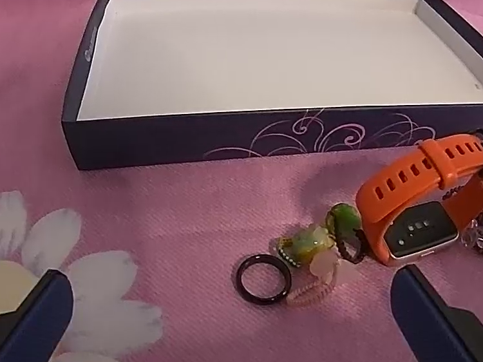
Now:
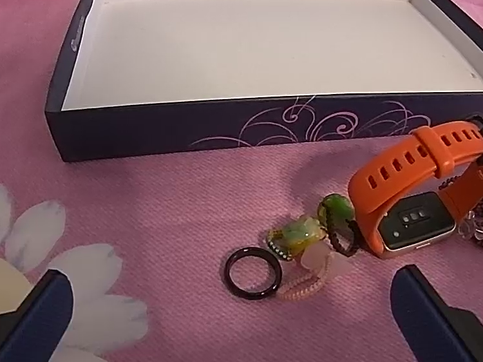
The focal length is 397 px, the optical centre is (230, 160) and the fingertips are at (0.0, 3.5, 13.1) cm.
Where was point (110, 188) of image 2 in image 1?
[125, 197]
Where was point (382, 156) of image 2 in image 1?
[388, 168]
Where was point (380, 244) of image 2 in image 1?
[385, 252]
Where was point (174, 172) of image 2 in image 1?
[187, 183]
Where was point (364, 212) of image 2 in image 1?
[370, 222]
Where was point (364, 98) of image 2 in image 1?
[371, 110]
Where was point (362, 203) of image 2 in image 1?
[369, 213]
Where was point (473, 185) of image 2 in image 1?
[476, 195]
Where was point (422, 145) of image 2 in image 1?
[427, 157]
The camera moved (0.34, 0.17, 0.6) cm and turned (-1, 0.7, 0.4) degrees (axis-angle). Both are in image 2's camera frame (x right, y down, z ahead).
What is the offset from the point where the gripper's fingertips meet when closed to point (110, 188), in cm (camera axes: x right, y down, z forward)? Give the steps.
In image 1: (125, 197)
Lens distortion: too large to triangulate
Estimated depth ≈ 17.7 cm
Right of the camera ≈ -5.5 cm
Down from the camera ≈ 1.3 cm
From the fingertips = (right, down, depth) − fingertips = (-5.5, 1.3, 17.7) − (0.0, 3.5, 13.1) = (-5.5, -2.2, 4.6) cm
Between the fingers? no
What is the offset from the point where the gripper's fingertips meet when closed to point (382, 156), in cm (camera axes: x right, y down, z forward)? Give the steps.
In image 1: (388, 168)
Lens distortion: small
Without the rotation = (388, 168) rotated by (1, -0.7, -0.4) degrees = (382, 160)
Parallax in y = 160 − 156 = 4 px, too small to triangulate
Estimated depth ≈ 13.0 cm
Right of the camera ≈ 5.2 cm
Down from the camera ≈ -0.1 cm
From the fingertips = (right, down, depth) − fingertips = (5.2, -0.1, 13.0) − (0.0, 3.5, 13.1) = (5.2, -3.6, -0.1) cm
Between the fingers? no
